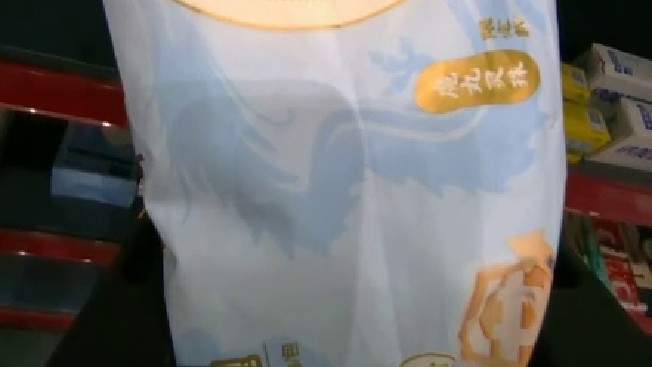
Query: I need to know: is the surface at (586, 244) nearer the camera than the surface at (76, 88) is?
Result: No
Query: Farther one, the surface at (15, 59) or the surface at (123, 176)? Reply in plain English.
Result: The surface at (123, 176) lies farther out.
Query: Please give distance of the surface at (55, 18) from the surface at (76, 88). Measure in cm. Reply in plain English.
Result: About 6.1cm, straight-line.
